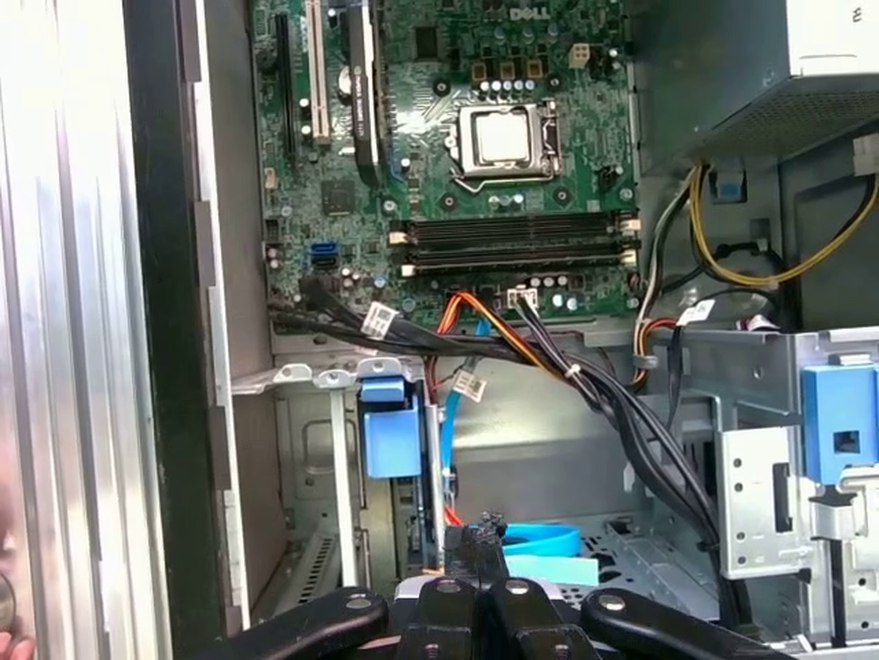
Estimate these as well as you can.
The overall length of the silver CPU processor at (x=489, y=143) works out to 0.071 meters.
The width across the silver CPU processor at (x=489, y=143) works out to 0.050 meters.
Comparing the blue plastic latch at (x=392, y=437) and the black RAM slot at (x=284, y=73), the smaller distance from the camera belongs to the blue plastic latch.
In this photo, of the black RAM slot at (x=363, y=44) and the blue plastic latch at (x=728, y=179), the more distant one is the blue plastic latch.
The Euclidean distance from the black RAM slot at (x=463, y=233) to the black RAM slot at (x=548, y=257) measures 0.057 meters.
